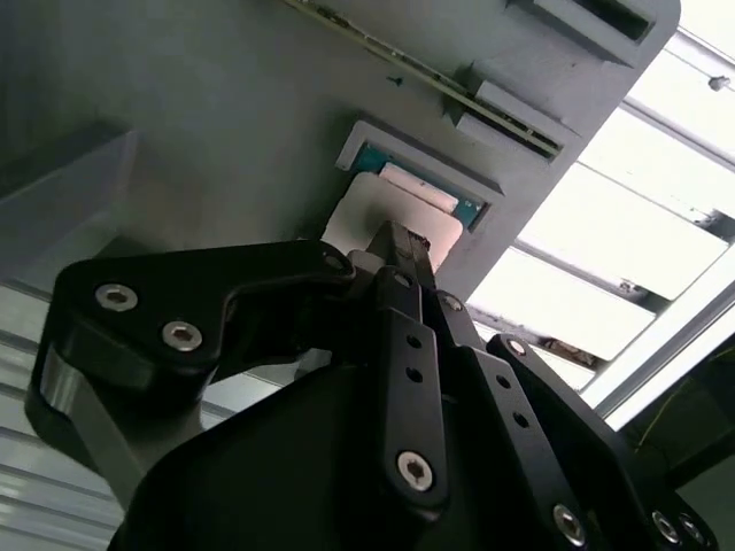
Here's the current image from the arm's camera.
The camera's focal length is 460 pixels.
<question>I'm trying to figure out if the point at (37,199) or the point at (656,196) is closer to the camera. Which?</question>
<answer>the point at (37,199)</answer>
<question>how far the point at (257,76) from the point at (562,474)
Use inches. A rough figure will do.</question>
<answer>6 inches</answer>
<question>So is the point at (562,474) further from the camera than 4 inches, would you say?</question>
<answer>nope</answer>
